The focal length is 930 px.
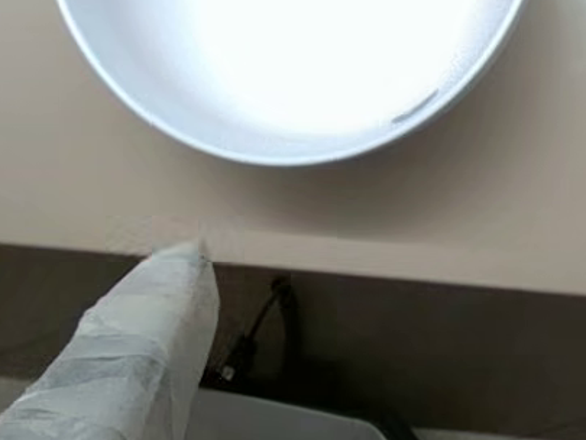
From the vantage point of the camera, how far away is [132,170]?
0.977 ft

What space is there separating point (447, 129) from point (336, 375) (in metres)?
1.02

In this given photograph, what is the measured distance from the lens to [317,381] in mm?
1265

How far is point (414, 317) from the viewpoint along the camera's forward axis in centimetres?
122.0

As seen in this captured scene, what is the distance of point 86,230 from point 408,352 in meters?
0.96

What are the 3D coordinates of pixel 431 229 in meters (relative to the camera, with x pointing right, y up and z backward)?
(0.041, -0.003, -0.270)

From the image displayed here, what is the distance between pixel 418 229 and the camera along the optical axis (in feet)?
0.89

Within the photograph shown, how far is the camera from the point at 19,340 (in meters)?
1.46

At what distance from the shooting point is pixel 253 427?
3.427 ft

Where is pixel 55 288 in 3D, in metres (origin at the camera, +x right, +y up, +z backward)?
(-0.343, -0.106, -1.435)

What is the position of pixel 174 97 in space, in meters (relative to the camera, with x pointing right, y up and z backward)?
(-0.027, 0.028, -0.233)

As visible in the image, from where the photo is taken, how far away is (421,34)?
247 millimetres

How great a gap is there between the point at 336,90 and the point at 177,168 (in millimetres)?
65

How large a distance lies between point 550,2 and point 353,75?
0.06m

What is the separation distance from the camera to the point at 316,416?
3.314 ft

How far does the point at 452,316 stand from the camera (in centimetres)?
120.3

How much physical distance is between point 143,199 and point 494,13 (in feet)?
0.42
